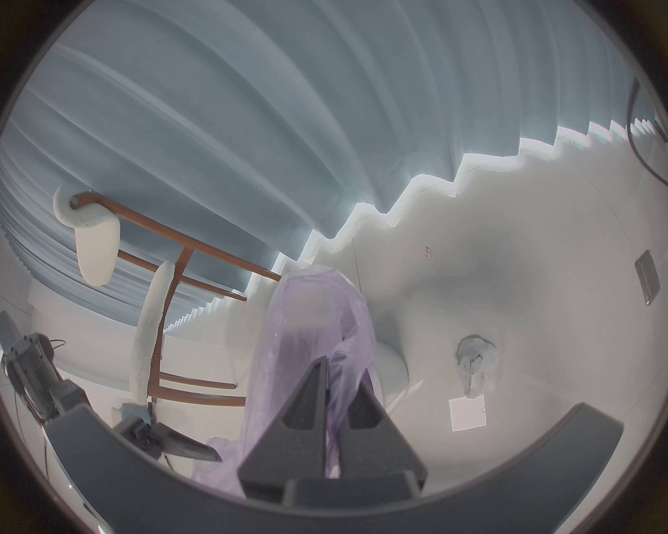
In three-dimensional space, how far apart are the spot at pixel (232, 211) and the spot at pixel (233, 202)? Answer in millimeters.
Just about 30mm.
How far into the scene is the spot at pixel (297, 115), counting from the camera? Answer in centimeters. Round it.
The depth is 33cm.
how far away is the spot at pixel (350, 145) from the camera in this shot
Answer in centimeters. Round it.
37cm, roughly.
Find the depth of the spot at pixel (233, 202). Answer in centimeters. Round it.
I'd estimate 48cm.
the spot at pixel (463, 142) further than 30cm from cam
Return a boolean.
true
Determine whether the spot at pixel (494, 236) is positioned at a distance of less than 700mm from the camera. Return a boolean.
true
